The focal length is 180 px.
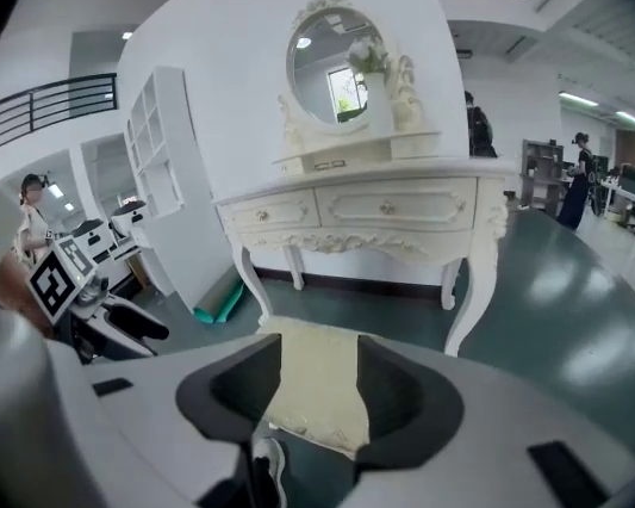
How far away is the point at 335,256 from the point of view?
43.63 inches

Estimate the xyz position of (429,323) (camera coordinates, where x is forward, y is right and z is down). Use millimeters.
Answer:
(829, 594, 375)

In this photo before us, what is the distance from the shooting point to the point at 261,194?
560 millimetres

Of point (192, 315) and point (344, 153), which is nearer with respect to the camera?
point (344, 153)

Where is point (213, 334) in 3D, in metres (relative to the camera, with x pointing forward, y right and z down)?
(1.045, -0.688, 0.537)

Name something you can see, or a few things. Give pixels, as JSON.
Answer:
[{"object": "round mirror", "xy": [336, 61]}]

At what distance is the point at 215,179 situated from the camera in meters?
1.155

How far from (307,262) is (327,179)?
0.841 meters

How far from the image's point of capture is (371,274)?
1.065 m

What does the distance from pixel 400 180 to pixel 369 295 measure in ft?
2.857

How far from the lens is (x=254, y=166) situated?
3.137ft

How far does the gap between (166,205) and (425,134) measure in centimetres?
206.8

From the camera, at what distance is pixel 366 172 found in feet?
1.264

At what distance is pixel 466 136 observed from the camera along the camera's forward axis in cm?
48.8

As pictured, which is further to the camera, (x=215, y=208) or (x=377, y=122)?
(x=215, y=208)

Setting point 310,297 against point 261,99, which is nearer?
point 261,99

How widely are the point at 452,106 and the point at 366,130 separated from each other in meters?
0.357

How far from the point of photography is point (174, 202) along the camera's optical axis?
4.879 ft
